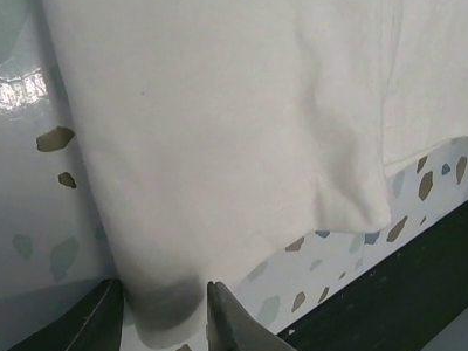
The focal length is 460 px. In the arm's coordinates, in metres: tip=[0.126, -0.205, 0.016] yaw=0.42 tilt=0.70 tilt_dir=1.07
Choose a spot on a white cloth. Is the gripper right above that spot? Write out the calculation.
White cloth: at (241, 63)
Where the gripper would land: (159, 285)
Error right in the image ≈ 0.038 m
Error up in the image ≈ 0.067 m
Image right, in the arm's axes = (cos(yaw), sin(yaw)) = (cos(0.42), sin(0.42)) = (0.913, 0.408)
Image up, in the arm's axes = (-sin(yaw), cos(yaw)) = (-0.408, 0.913)
Move = error right × image right + error up × image up = 0.038 × (0.913, 0.408) + 0.067 × (-0.408, 0.913) = (0.007, 0.077) m
Target = tip + move = (0.126, -0.205) + (0.007, 0.077) = (0.133, -0.128) m
Distance to move = √(0.007² + 0.077²) = 0.077 m
Lined up (within 0.02 m)? 0.077 ≥ 0.02, so no
